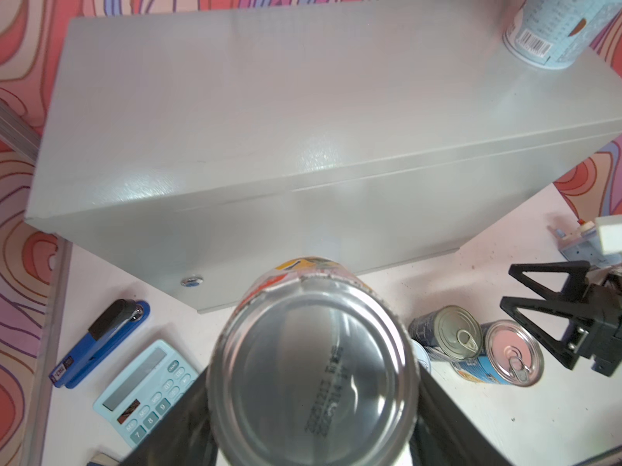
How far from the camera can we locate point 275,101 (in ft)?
0.72

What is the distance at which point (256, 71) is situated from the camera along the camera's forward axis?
9.20 inches

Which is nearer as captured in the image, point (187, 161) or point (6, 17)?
point (187, 161)

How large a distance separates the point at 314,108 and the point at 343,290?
0.604ft

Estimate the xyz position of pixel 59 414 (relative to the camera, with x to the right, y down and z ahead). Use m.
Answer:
(-0.392, 0.265, 0.412)

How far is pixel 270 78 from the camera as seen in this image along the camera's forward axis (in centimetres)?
23.1

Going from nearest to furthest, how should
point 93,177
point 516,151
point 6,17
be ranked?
point 93,177 < point 516,151 < point 6,17

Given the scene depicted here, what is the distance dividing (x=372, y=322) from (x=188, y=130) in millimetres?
195

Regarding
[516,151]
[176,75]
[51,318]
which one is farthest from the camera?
[51,318]

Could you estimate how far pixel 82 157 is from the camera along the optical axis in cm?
18.6

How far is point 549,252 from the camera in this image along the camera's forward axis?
0.58 metres

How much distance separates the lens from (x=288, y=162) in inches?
7.68

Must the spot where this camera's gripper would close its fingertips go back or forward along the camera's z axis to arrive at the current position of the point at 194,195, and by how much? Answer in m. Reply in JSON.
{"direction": "forward", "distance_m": 0.090}

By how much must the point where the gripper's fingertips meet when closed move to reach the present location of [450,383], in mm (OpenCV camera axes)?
(245, 199, 366)

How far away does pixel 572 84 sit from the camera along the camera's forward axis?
0.25 m

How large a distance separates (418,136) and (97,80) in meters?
0.27

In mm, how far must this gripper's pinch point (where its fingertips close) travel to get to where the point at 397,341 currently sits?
38

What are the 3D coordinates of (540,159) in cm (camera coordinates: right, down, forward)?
(24.2, -7.3, 27.2)

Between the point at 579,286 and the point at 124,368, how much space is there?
64.1 centimetres

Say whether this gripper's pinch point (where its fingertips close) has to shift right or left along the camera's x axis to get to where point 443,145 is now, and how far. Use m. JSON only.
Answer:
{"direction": "right", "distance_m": 0.109}

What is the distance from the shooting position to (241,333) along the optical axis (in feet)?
0.24

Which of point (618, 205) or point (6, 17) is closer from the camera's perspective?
point (6, 17)

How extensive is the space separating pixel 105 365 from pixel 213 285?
0.26 m

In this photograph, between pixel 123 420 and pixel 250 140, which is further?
pixel 123 420

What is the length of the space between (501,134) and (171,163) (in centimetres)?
26.8

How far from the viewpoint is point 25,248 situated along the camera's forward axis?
0.49 metres

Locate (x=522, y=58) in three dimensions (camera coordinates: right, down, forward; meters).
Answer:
(0.218, -0.169, 0.264)
